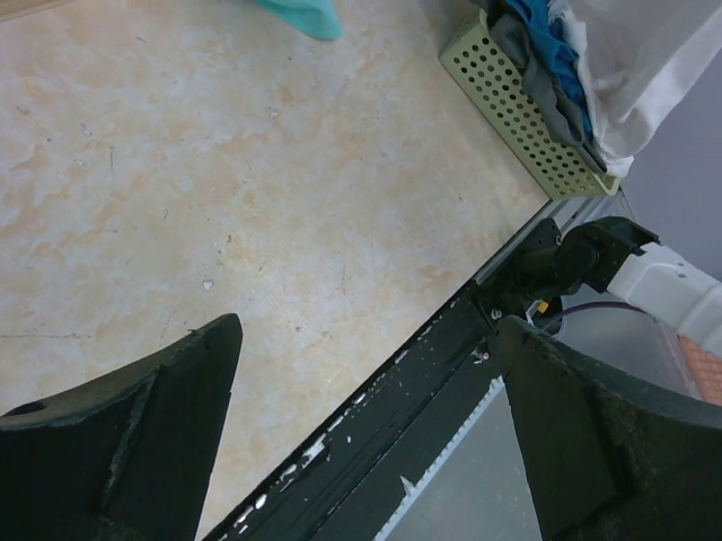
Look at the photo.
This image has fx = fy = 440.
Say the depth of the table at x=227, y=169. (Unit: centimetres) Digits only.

38

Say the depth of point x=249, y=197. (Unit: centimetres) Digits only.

39

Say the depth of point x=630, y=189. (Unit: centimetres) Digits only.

75

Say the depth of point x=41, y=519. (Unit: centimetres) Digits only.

6

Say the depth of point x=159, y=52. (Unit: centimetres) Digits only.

36

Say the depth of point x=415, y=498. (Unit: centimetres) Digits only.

45

